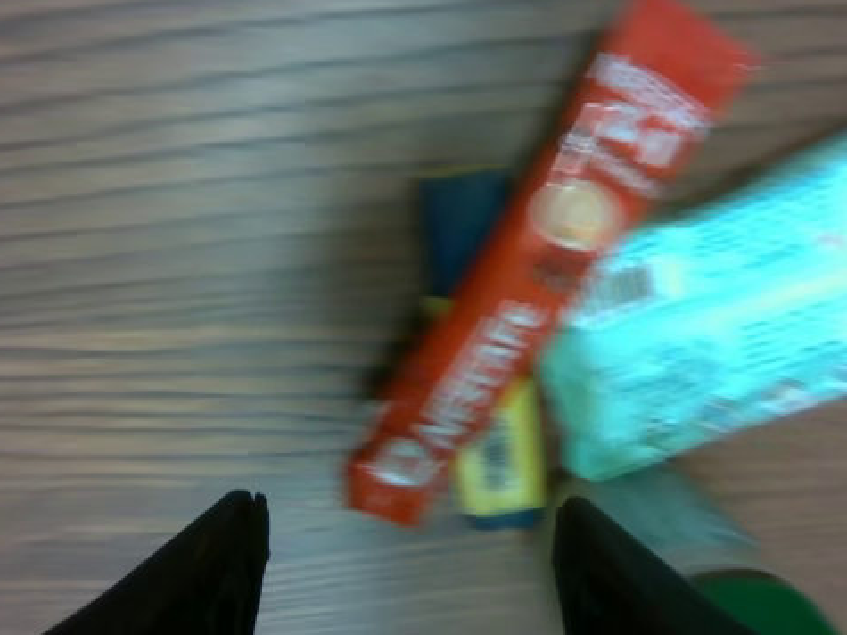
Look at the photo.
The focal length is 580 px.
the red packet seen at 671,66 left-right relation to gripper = right
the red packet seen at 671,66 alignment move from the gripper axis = right 2.3 inches; up 2.7 inches
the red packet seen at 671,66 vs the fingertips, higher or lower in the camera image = higher
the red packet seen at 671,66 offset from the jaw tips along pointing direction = 2.9 inches
